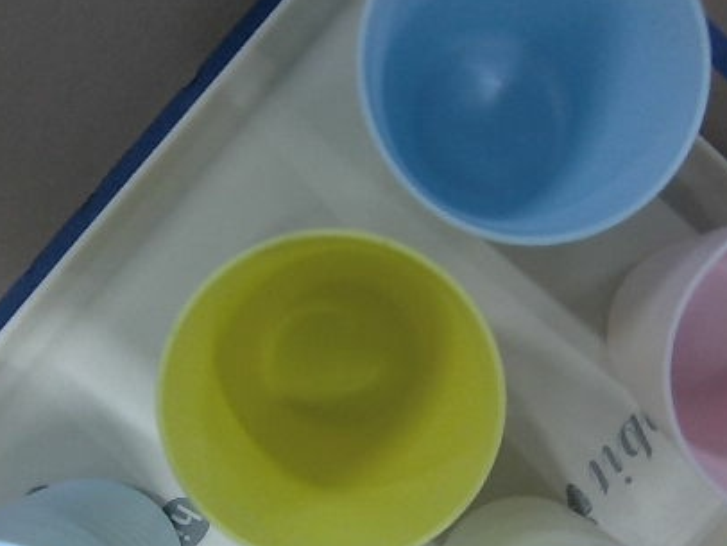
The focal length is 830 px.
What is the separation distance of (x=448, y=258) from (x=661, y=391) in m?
0.094

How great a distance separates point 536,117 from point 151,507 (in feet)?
0.555

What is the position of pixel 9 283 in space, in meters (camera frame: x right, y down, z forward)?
(-0.110, 0.004, 0.266)

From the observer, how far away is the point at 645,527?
26.3cm

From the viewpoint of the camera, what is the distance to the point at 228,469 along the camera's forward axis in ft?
0.661

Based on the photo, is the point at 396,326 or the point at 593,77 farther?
the point at 396,326

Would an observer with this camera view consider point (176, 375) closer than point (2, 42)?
Yes

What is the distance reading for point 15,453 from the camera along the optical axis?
0.265m

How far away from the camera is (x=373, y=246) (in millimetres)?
187

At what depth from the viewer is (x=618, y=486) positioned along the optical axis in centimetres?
26.2

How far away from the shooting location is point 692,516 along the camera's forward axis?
0.263 metres

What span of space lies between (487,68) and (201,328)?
0.402 ft

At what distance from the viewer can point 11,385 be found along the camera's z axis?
0.264 meters

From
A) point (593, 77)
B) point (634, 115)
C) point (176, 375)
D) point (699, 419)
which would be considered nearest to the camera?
point (176, 375)

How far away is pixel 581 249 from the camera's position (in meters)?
0.260

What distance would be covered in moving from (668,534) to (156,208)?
19.5cm

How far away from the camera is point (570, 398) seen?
0.261 metres

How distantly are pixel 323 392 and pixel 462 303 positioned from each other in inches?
3.51

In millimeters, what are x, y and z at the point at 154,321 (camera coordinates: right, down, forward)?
(-65, 15, 262)

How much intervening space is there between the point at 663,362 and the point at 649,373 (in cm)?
1.3

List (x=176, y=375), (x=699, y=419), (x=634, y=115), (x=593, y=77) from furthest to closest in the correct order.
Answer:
(x=699, y=419) > (x=593, y=77) > (x=634, y=115) > (x=176, y=375)

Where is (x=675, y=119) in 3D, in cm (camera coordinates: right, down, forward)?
(7.0, -3.4, 18.5)
